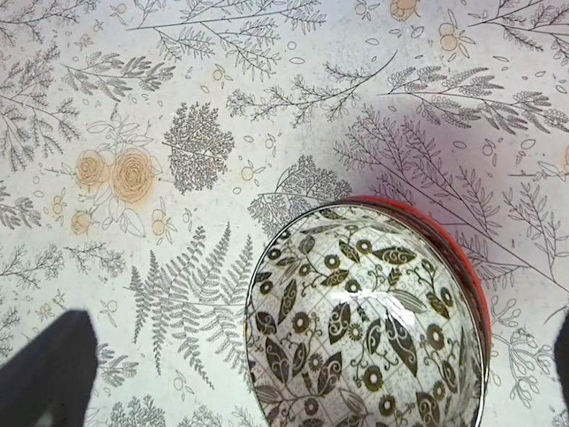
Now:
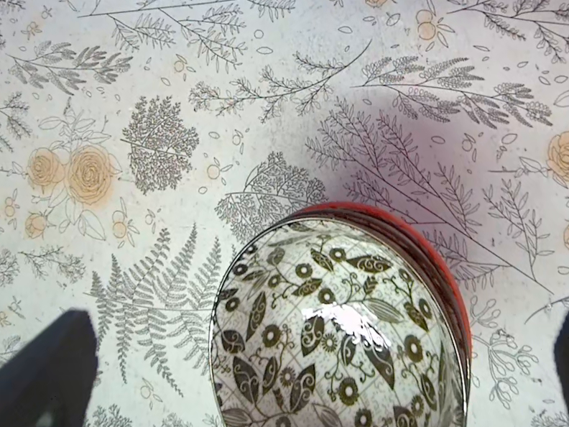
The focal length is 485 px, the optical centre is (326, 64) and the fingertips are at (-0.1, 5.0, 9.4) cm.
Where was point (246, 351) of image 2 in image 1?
[278, 334]
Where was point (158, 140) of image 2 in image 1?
[196, 143]
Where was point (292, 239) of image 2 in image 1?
[323, 228]
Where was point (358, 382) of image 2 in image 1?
[382, 370]
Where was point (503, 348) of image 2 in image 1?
[523, 347]
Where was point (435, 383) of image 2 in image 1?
[456, 368]
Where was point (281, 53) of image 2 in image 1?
[313, 63]
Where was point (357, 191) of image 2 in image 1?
[382, 193]
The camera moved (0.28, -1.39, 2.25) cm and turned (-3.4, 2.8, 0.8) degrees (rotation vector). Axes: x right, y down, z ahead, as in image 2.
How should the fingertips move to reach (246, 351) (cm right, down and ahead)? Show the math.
Match in image 1: (278, 334)
Lens distortion: small
Without the rotation = (278, 334) rotated by (3.4, -2.8, -0.8) degrees = (259, 300)
Disparity in y = 300 - 351 = -51 px
Pixels from centre = 300 - 64 = 236 px
Depth = (focal length × move down - pixels from centre × move ahead) / disparity = (485 × (-1.39) - 236 × 2.25) / (-51) = (-674.15 - 531) / (-51) = -1205.15 / (-51) = 23.6 cm
Right of the camera ≈ -3.9 cm
Down from the camera ≈ 13.1 cm
Offset = (right, down, depth) - fingertips = (-3.9, 13.1, 23.6) - (-0.1, 5.0, 9.4) = (-3.8, 8.1, 14.2) cm
Is that point where the fingertips would close? no
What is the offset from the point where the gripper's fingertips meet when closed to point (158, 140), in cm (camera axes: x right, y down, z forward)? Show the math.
Match in image 1: (196, 143)
Lens distortion: small
Without the rotation = (196, 143) rotated by (3.4, -2.8, -0.8) degrees = (172, 117)
Disparity in y = 117 - 140 = -23 px
Pixels from centre = 117 - 64 = 53 px
Depth = (focal length × move down - pixels from centre × move ahead) / disparity = (485 × (-1.39) - 53 × 2.25) / (-23) = (-674.15 - 119.25) / (-23) = -793.4 / (-23) = 34.5 cm
Right of the camera ≈ -12.0 cm
Down from the camera ≈ 5.0 cm
Offset = (right, down, depth) - fingertips = (-12.0, 5.0, 34.5) - (-0.1, 5.0, 9.4) = (-11.9, 0.0, 25.1) cm
Is that point where the fingertips would close? no
